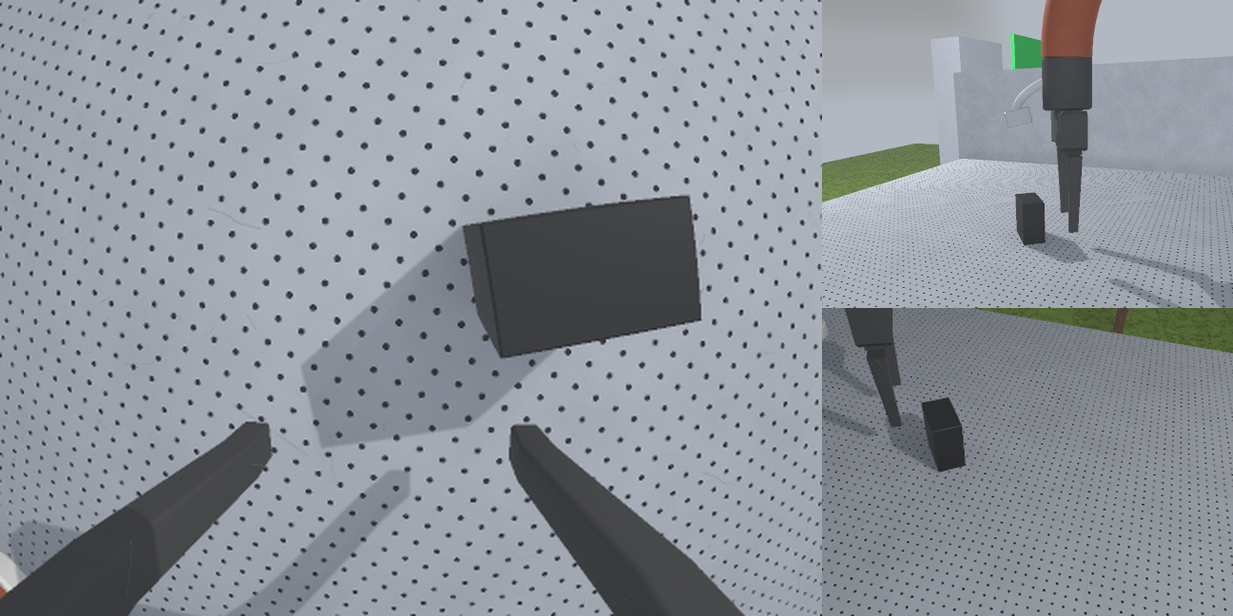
1. Give me the depth of pixel column 394, row 456. Measure in centimeters. Tell me briefly.
Depth: 21.1 centimetres.
2. Give me the depth of the box located at column 584, row 274. Measure in centimeters. Tell me briefly.
Depth: 12.6 centimetres.
3. Give me the depth of pixel column 374, row 109. Measure in centimeters. Tell me briefly.
Depth: 18.8 centimetres.
4. Give me the depth of pixel column 484, row 370. Measure in centimeters. Tell me briefly.
Depth: 20.3 centimetres.
5. Give me the depth of pixel column 497, row 26. Measure in centimeters. Tell me briefly.
Depth: 18.0 centimetres.
6. Give me the depth of pixel column 776, row 472. Measure in centimeters. Tell me briefly.
Depth: 20.6 centimetres.
7. What's the 3D distance pixel column 497, row 26 to the box located at column 584, row 274? Measure in centimeters. Answer in a sentence.
The distance is about 12.0 centimetres.
